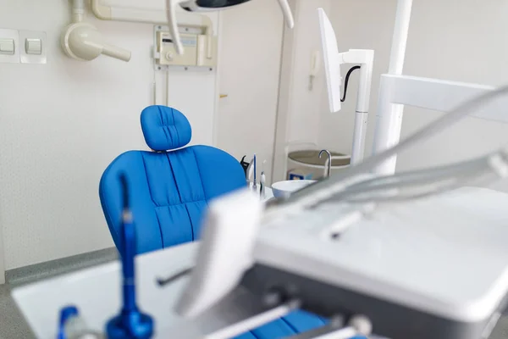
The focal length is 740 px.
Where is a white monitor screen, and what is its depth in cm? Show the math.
Pixel: (330, 61)
Edges: (323, 9), (337, 111)
Apparent span = sqrt((337 - 323)^2 + (111 - 9)^2) = 103 px
Actual span ≈ 38.1 cm
Distance from the camera = focal length * actual span / apparent span = 740 * 38.1 / 103 = 273.7 cm
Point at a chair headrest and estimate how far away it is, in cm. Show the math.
Pixel: (165, 128)
Edges: (141, 116), (190, 141)
Apparent span = sqrt((190 - 141)^2 + (141 - 116)^2) = 55 px
Actual span ≈ 22.1 cm
Distance from the camera = focal length * actual span / apparent span = 740 * 22.1 / 55 = 297.3 cm
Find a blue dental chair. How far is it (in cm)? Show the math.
Pixel: (179, 196)
Edges: (141, 113), (289, 335)
Apparent span = sqrt((289 - 141)^2 + (335 - 113)^2) = 267 px
Actual span ≈ 108.5 cm
Distance from the camera = focal length * actual span / apparent span = 740 * 108.5 / 267 = 300.7 cm
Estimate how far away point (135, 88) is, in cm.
417.2
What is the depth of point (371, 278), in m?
1.815
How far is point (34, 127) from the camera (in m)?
3.828
